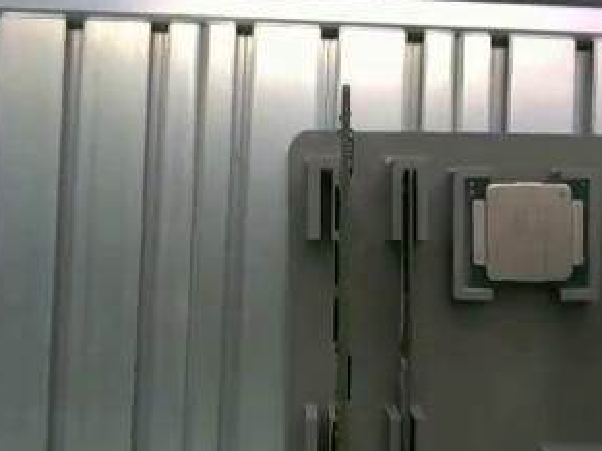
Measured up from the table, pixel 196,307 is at 0.000 metres.
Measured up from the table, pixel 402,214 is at 0.027 metres.
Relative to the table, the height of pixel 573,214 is 0.018 metres.
